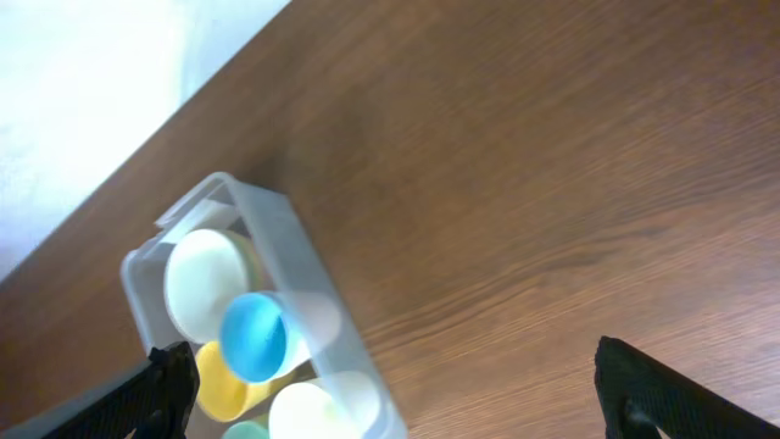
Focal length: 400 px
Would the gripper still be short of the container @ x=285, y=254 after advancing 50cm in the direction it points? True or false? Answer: false
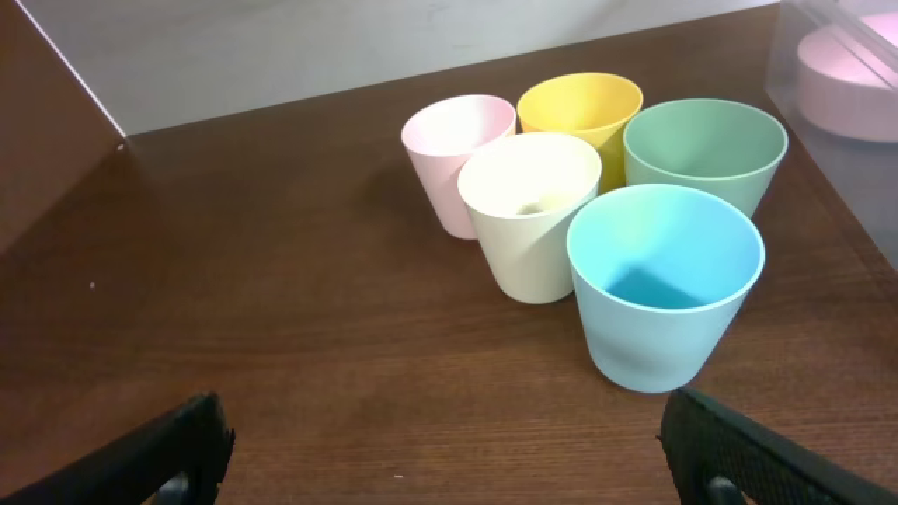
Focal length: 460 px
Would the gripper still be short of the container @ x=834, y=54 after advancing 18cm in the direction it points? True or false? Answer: true
